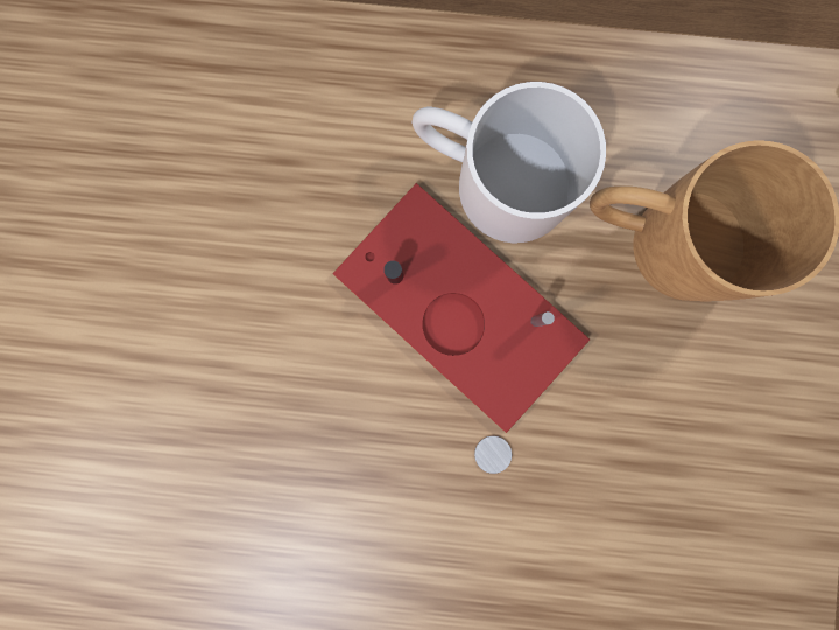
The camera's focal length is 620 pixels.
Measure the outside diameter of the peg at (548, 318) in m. 0.007
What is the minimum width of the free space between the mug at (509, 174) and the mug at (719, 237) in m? 0.004
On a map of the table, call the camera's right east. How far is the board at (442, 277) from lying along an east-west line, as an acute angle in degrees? 42
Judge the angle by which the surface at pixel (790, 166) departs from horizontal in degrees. 90
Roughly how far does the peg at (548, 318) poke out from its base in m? 0.039
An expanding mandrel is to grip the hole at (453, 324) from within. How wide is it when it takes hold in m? 0.041
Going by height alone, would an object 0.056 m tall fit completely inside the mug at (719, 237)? yes
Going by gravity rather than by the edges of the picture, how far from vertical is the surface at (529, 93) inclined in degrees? 0
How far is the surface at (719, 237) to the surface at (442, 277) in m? 0.185
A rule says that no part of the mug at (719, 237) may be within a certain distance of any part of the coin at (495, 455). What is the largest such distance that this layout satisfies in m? 0.140
